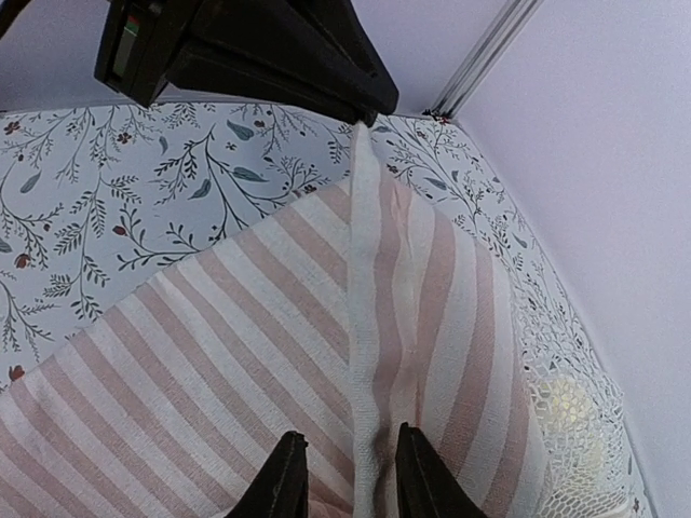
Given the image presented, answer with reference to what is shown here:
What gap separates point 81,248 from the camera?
215 millimetres

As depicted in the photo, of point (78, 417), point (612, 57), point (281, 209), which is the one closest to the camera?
point (78, 417)

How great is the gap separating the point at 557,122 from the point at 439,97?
0.213 m

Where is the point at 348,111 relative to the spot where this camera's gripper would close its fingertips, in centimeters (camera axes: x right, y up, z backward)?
(-0.1, 10.3, -2.9)

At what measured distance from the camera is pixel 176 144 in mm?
298

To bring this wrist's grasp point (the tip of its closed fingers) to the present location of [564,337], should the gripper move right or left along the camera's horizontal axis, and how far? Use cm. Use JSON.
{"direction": "right", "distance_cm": 25.5}

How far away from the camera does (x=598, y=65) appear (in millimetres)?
355

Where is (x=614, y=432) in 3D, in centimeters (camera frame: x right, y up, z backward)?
(32.9, -21.5, -33.4)

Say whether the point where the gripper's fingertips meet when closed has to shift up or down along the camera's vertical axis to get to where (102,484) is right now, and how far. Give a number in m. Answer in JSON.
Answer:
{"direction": "down", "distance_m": 0.076}

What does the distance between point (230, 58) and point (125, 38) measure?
3.6 centimetres

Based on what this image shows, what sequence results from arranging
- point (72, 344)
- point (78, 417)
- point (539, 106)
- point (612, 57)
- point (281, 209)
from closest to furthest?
point (78, 417)
point (72, 344)
point (281, 209)
point (612, 57)
point (539, 106)

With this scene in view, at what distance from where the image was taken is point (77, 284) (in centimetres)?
20.2

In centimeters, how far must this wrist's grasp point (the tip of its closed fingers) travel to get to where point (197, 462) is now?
13.8

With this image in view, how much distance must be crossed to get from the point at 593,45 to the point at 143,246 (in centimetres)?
55.4

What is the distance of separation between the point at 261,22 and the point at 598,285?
1.620 ft

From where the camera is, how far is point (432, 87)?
0.546 meters

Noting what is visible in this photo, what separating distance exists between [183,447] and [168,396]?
0.104ft

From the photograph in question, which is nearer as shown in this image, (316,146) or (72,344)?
(72,344)

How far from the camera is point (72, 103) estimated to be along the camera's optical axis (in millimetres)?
278

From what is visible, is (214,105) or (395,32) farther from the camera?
(395,32)

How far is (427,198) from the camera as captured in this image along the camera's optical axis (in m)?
0.397

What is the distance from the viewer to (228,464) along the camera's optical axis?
0.592 feet

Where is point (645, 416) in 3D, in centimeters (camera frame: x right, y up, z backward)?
(39.9, -21.3, -34.8)

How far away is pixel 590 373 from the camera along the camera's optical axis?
14.36 inches

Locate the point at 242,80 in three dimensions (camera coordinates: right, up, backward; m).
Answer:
(-0.033, 0.056, -0.103)

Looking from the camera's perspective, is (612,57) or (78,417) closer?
(78,417)

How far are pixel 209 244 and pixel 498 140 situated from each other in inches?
17.95
